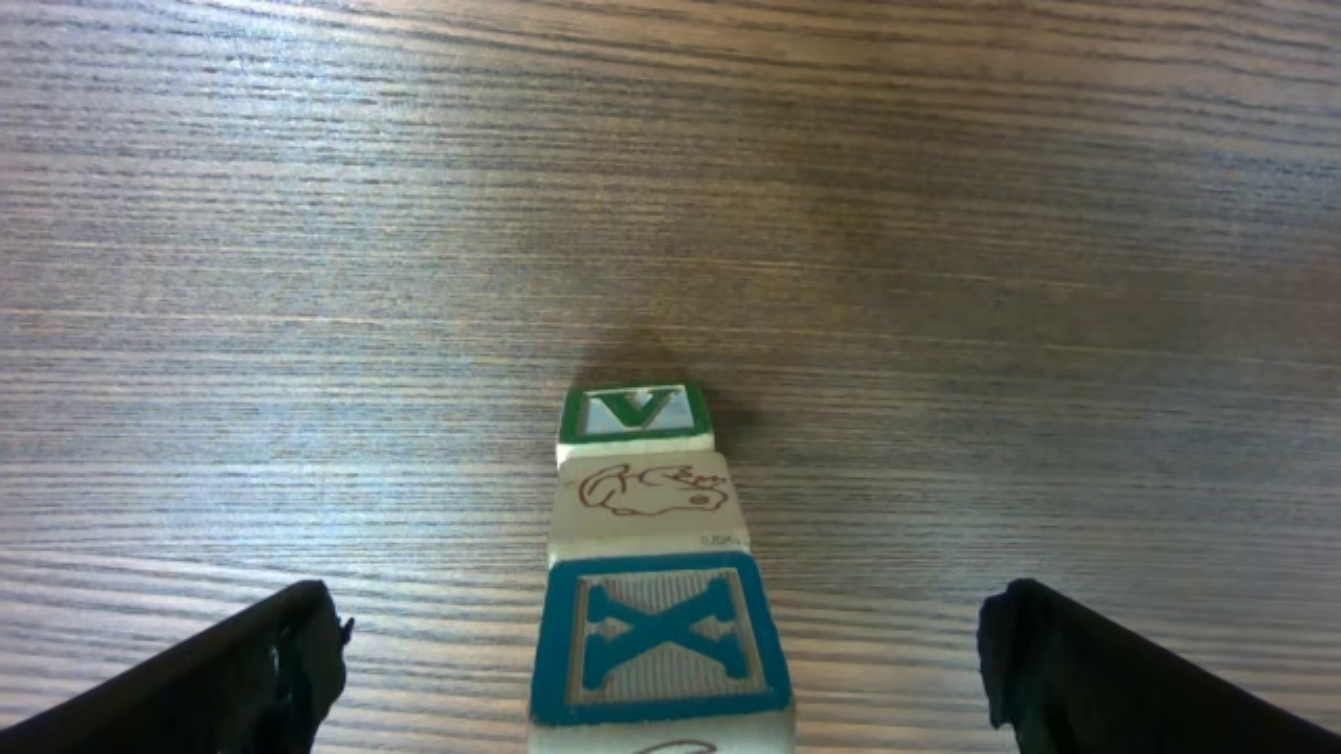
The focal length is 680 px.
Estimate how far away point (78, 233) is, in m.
0.137
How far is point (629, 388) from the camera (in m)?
0.151
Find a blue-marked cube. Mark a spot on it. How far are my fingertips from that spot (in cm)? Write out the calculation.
Where the fingertips would meet: at (665, 618), depth: about 9.5 cm
Blue-marked cube: at (658, 656), depth: about 8.0 cm
Forward = object depth - fingertip depth = 8.0 - 9.5 = -1.5 cm
Right of the fingertips: about -0.1 cm
Down from the fingertips: about -0.1 cm
Total distance = sqrt(forward^2 + right^2 + down^2) = sqrt((-1.5)^2 + (-0.1)^2 + (-0.1)^2) = 1.5 cm
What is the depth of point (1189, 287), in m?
0.157
